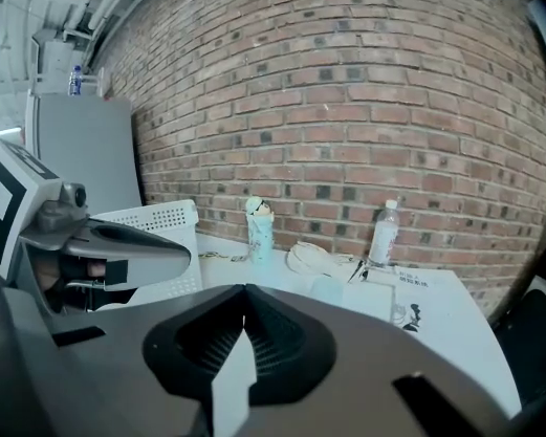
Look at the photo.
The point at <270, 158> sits 49.7 cm from the camera.
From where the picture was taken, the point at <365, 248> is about 49.7 cm away.
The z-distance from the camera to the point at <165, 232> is 26.4 cm.
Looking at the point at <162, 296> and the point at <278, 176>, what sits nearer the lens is the point at <162, 296>.
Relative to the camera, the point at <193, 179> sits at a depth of 63.1 cm.
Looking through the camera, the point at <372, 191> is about 43.5 cm away.
